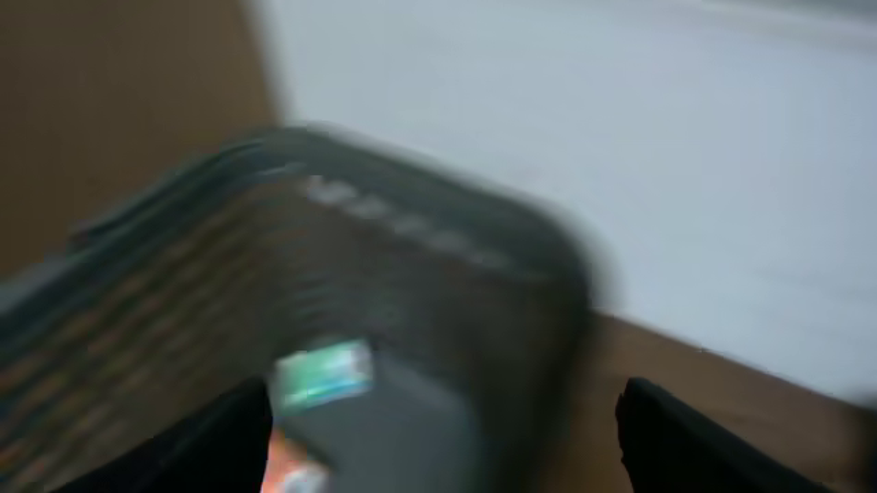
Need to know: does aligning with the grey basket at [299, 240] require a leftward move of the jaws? yep
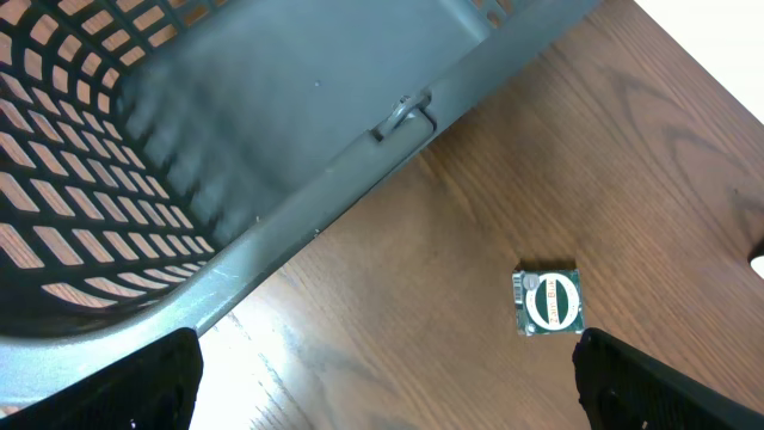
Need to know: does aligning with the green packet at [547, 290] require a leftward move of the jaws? nope
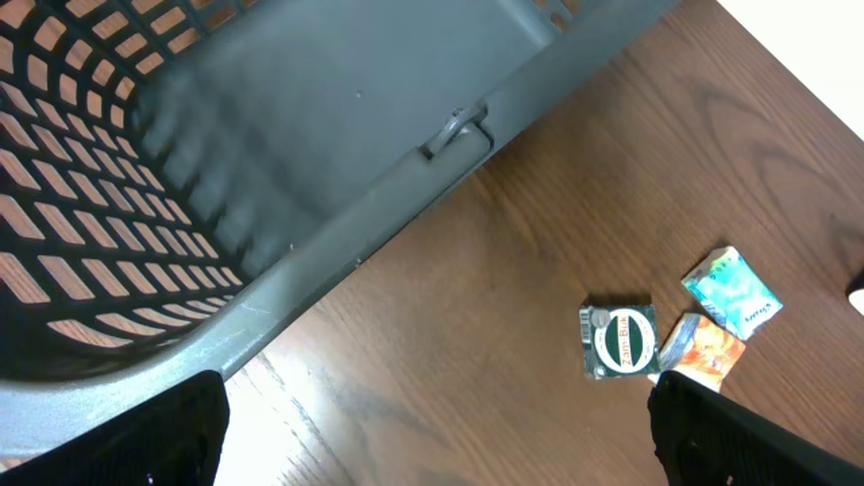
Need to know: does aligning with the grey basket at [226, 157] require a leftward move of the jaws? yep
